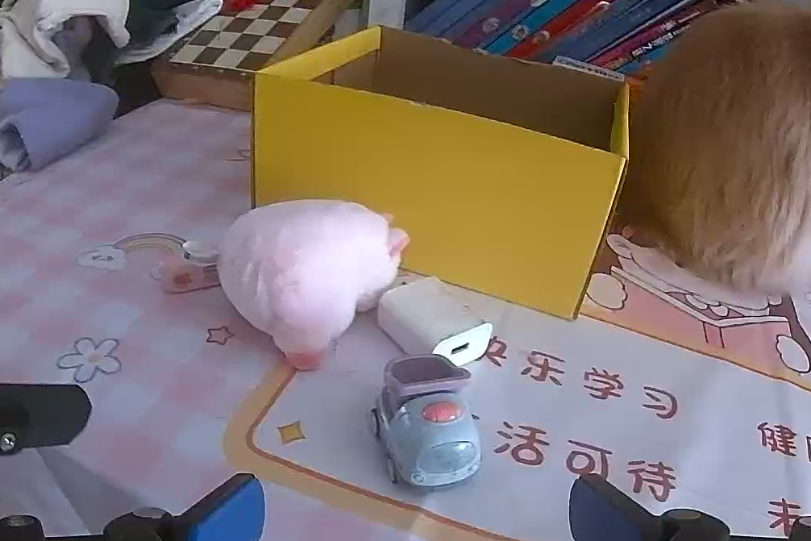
Input: If a person has spotted the fluffy orange cat, is looking leftward in the picture the right advice for finding the white charger block @ (417,314)?
Output: Yes
Input: Going left to right through the image, is the white charger block @ (417,314) the first of the fluffy orange cat and the white charger block @ (417,314) you would count?
Output: Yes
